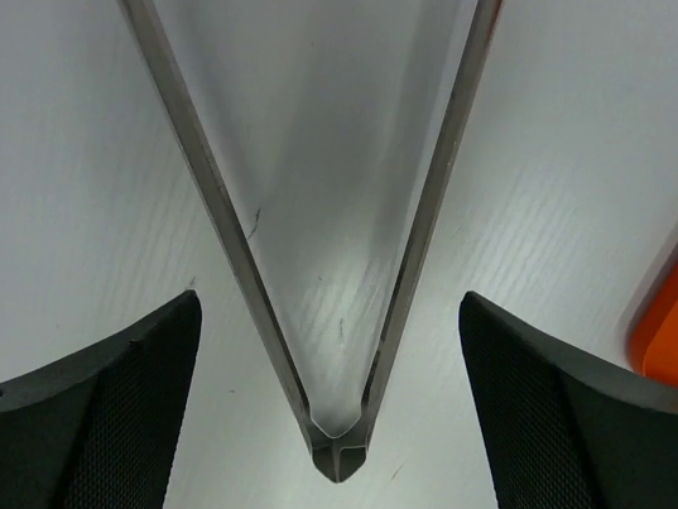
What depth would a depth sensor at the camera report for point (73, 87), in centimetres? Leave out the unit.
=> 16.6
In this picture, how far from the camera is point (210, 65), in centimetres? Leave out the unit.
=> 16.3
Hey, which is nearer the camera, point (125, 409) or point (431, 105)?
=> point (125, 409)
